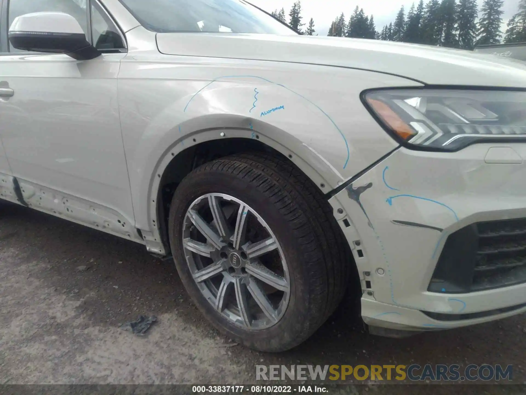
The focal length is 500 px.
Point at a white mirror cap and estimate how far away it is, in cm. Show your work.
Position in the image: (46, 23)
Edge pixels: (13, 22), (80, 25)
Size in the image = sqrt((80 - 13)**2 + (25 - 22)**2) = 67 px
Actual size ~ 24.3 cm
Depth = focal length * actual size / size in the image = 500 * 24.3 / 67 = 181.3 cm
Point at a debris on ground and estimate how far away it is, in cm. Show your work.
Position in the image: (139, 325)
Edge pixels: (122, 329), (157, 319)
Size in the image = sqrt((157 - 122)**2 + (329 - 319)**2) = 36 px
Actual size ~ 14.1 cm
Depth = focal length * actual size / size in the image = 500 * 14.1 / 36 = 195.8 cm
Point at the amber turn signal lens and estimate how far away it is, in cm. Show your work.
Position in the image: (392, 119)
Edge pixels: (368, 98), (411, 137)
Size in the image = sqrt((411 - 368)**2 + (137 - 98)**2) = 58 px
Actual size ~ 15.8 cm
Depth = focal length * actual size / size in the image = 500 * 15.8 / 58 = 136.2 cm
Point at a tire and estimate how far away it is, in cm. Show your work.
Position in the image: (293, 240)
Edge pixels: (222, 158), (308, 336)
Size in the image = sqrt((308 - 222)**2 + (336 - 158)**2) = 198 px
Actual size ~ 62.7 cm
Depth = focal length * actual size / size in the image = 500 * 62.7 / 198 = 158.3 cm
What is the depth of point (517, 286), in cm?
141.0
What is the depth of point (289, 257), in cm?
154.4
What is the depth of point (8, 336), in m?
1.911
